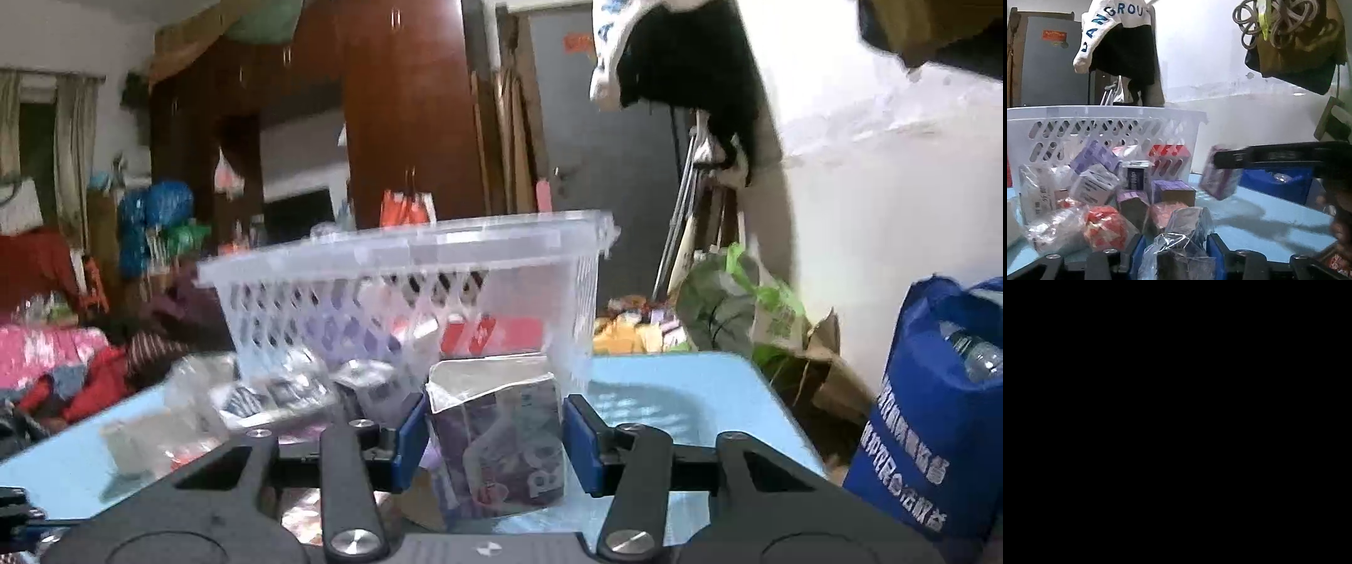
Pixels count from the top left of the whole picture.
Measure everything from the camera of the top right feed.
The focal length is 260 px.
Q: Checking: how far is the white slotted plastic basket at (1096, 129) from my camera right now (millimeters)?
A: Approx. 285 millimeters.
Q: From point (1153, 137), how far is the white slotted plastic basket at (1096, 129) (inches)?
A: Approx. 2.9 inches.
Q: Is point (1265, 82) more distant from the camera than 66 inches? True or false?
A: False.
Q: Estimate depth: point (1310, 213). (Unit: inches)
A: Approx. 13.0 inches.
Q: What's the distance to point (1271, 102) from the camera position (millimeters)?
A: Approx. 866 millimeters.
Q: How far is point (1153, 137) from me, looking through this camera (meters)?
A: Approx. 0.324 meters.
